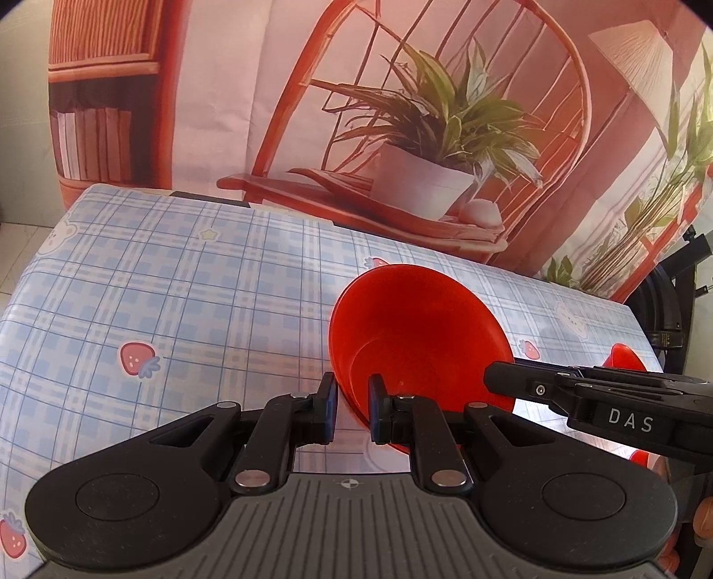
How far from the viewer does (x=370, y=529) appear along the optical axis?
4.7 centimetres

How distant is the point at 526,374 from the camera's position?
0.526 feet

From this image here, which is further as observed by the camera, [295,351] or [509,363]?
[295,351]

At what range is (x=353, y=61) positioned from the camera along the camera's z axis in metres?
0.28

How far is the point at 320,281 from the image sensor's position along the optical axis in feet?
0.93

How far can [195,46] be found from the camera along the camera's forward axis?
24.3 centimetres

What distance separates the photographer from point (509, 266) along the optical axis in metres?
0.58

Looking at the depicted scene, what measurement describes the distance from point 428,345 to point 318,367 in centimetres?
7.7

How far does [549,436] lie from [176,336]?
0.22 meters

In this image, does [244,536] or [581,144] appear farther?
[581,144]

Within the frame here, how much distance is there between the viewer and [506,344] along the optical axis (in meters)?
0.19

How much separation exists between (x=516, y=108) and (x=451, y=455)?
1.374 feet

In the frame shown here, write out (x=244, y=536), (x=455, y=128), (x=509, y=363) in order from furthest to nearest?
(x=455, y=128) > (x=509, y=363) > (x=244, y=536)

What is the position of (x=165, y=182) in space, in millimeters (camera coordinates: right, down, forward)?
(-236, -151, 360)

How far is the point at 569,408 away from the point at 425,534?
0.11 metres

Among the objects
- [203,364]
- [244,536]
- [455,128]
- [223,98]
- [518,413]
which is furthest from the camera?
[455,128]

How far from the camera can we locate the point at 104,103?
0.26 metres

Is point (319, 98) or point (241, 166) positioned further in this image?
point (241, 166)

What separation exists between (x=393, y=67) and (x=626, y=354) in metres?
0.44

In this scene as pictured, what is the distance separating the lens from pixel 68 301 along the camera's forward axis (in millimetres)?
184

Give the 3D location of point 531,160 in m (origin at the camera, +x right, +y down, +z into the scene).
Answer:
(0.256, -0.199, 0.391)

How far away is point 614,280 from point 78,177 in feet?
3.44

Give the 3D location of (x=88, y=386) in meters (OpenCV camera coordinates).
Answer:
(-0.165, 0.054, 0.157)
